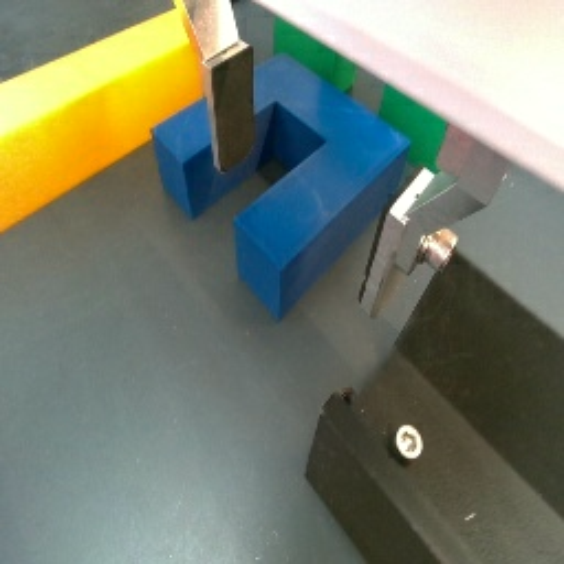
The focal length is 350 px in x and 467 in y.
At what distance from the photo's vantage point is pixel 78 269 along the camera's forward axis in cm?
17.7

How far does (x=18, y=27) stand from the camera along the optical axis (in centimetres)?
23.9

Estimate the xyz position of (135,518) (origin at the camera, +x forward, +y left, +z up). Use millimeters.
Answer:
(124, 51, -64)

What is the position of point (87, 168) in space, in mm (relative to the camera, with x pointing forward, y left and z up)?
(206, 113, 52)

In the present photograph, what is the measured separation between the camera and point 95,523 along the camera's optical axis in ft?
0.404

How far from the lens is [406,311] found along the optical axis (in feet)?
0.558

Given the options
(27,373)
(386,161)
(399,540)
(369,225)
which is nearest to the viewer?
(399,540)

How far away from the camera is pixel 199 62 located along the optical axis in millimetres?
150

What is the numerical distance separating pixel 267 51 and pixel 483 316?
237 millimetres

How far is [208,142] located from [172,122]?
0.95 inches

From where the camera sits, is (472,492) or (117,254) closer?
(472,492)

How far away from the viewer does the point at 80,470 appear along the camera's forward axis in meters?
0.132

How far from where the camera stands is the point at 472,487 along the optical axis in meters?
0.126

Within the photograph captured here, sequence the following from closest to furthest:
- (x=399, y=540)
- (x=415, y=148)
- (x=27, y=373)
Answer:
(x=399, y=540)
(x=27, y=373)
(x=415, y=148)

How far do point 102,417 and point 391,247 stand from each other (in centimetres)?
12.4

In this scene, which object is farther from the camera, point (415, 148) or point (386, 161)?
point (415, 148)

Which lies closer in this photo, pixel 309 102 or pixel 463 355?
pixel 463 355

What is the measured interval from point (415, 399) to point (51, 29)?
302 millimetres

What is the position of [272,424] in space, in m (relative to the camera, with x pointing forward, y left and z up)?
(0.142, 0.001, -0.043)

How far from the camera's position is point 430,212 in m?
0.102

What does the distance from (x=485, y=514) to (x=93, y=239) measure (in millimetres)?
202

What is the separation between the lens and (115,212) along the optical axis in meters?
0.197

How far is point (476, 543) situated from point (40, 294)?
0.663 ft
